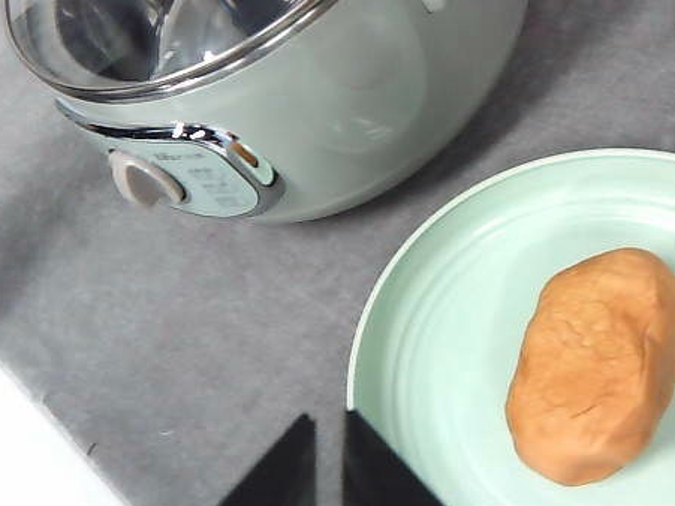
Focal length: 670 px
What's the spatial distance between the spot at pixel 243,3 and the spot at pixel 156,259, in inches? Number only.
6.6
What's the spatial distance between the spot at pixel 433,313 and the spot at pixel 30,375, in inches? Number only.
10.5
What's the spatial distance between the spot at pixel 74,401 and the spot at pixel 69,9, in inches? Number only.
8.8
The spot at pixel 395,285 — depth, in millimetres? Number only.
318
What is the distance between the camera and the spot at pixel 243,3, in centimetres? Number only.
42.8
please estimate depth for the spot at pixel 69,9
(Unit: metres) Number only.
0.368
